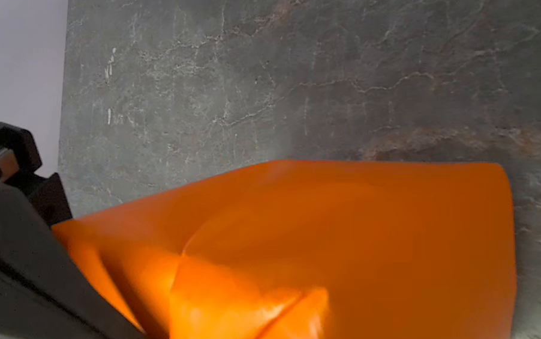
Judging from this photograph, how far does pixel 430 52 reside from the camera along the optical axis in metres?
0.204

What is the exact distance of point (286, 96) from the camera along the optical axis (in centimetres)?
26.9

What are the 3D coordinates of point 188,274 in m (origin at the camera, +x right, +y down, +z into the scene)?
(-0.021, 0.025, 0.102)

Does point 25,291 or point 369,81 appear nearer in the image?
point 25,291

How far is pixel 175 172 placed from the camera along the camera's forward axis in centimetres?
36.2

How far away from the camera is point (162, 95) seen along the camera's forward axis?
1.232ft

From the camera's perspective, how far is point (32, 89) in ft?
1.839

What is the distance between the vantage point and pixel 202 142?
0.333 metres

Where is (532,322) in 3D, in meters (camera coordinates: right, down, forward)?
(0.109, 0.060, 0.174)

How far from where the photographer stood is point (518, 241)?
0.177 metres

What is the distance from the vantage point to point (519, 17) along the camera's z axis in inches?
7.03

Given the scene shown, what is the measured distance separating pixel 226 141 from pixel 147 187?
12.9cm

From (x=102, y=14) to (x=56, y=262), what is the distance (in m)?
0.424

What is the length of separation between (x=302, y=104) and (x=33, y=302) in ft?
0.622

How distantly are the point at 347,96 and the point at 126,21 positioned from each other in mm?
293

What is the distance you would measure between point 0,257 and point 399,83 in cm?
18.9

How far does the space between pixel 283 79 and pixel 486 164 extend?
0.136 m

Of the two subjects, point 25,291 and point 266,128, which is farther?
point 266,128

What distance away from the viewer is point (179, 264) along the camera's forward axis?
4.16 inches

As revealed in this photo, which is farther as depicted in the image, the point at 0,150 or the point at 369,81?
the point at 369,81

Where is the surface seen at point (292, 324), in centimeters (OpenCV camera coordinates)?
(0.4, 3.0, 8.3)

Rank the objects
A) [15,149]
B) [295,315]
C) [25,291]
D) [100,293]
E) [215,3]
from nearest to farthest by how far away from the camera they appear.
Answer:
1. [295,315]
2. [25,291]
3. [100,293]
4. [15,149]
5. [215,3]

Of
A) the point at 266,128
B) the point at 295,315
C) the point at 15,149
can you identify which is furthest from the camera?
the point at 266,128
